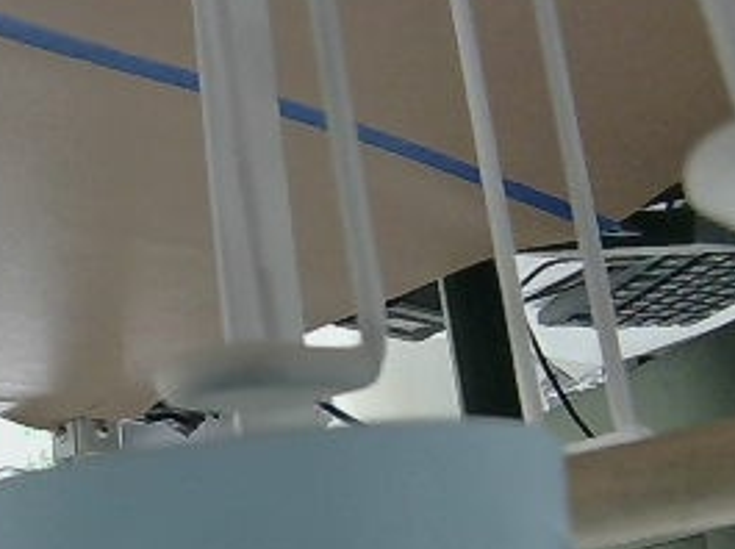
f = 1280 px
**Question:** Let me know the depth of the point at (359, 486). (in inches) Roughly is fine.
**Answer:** Roughly 4 in from the viewpoint.

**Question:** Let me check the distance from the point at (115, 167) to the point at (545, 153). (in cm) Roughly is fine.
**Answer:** The distance is about 16 cm.

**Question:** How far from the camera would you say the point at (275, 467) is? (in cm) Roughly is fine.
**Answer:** Close to 9 cm.

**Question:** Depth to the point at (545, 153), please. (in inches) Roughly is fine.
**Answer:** Depth: 19 in.

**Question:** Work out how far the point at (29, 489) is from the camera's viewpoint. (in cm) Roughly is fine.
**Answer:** About 9 cm from the camera.

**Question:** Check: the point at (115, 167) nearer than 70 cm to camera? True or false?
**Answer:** True

